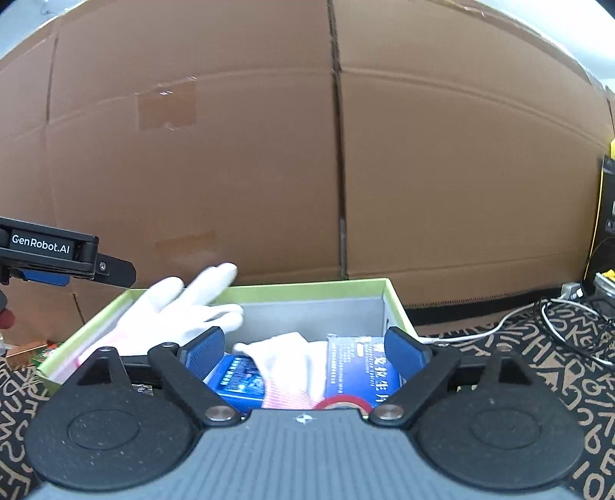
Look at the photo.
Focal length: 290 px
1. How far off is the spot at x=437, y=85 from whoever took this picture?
252 millimeters
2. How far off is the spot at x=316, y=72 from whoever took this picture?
239 millimeters
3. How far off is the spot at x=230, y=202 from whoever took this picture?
271 millimeters
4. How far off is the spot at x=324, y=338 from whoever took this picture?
272 millimeters
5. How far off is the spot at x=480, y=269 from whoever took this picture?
329 millimeters
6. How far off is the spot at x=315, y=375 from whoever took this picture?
197 millimeters
